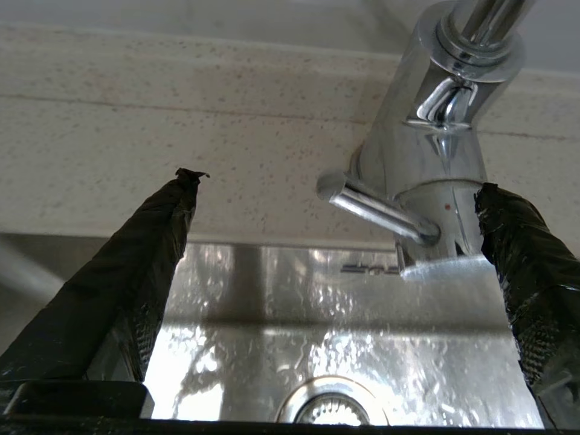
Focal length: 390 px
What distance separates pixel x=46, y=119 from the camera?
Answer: 26.2 centimeters.
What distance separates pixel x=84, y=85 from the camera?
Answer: 26.7 centimeters.
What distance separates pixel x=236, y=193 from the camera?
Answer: 25.7 centimeters.
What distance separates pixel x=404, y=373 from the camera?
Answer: 40.2 centimeters.
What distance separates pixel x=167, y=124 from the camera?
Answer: 27.1 centimeters.
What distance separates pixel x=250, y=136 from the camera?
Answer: 27.5 centimeters.
